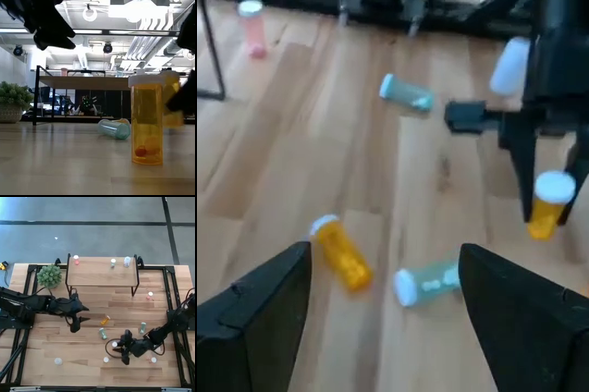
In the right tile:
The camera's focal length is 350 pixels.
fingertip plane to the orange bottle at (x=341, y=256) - 0.161 meters
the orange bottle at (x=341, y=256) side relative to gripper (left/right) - Left
